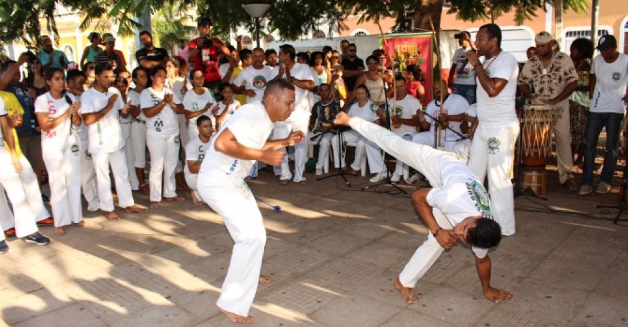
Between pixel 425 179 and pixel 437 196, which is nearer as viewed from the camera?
pixel 437 196

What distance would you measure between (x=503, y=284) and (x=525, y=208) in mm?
2513

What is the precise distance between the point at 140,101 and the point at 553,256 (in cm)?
554

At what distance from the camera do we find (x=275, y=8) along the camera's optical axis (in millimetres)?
11938

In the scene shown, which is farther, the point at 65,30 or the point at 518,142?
the point at 65,30

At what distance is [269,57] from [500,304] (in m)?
6.22

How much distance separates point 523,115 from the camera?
25.3 ft

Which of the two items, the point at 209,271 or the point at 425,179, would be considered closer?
the point at 209,271

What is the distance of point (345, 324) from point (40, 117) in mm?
4305

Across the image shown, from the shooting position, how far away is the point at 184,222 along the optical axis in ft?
23.4

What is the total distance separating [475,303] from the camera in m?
4.59

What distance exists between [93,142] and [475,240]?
17.3 feet

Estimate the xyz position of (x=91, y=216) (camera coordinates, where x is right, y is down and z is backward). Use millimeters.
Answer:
(-2936, 703, -7438)

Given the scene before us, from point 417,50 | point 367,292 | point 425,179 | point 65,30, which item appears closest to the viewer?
point 367,292

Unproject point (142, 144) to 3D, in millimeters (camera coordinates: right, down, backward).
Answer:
(-2579, -280, -8477)

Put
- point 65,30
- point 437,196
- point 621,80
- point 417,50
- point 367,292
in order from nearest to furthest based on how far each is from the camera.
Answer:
point 437,196
point 367,292
point 621,80
point 417,50
point 65,30

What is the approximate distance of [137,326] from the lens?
4.39 meters

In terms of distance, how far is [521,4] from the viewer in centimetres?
1259

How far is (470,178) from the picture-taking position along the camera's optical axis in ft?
13.2

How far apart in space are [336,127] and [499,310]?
554 centimetres

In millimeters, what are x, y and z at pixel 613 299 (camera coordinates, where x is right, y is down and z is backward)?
(2437, 1103, -4586)

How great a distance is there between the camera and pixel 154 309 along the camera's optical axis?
183 inches

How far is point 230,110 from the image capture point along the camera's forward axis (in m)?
8.54
